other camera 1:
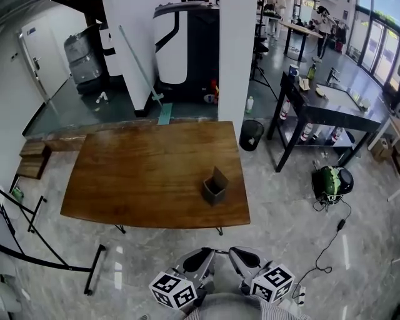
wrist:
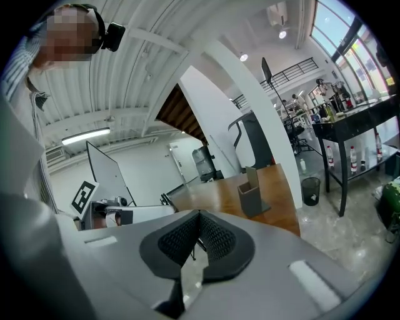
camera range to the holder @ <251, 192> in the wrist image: 0.3 m
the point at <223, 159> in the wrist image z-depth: 1.5 m
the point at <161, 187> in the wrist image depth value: 3.3 m
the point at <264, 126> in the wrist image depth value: 0.8 m
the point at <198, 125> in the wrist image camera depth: 2.9 m
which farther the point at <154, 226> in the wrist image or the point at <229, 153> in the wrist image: The point at <229, 153> in the wrist image
